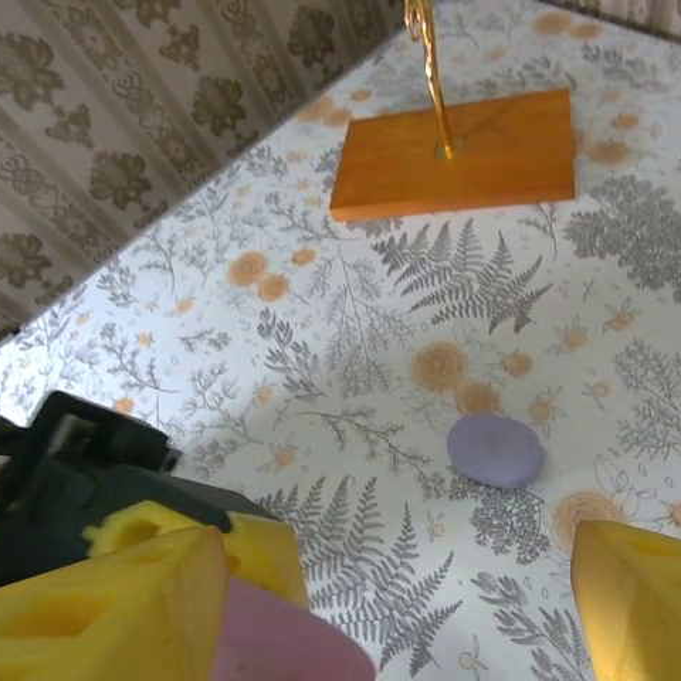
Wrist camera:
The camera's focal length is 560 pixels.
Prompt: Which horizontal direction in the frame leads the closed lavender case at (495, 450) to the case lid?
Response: Left

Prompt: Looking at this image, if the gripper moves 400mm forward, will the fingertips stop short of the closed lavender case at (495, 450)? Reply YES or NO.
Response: NO

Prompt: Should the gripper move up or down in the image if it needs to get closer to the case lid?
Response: Down

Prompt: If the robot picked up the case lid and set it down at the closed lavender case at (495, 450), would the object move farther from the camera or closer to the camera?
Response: Farther

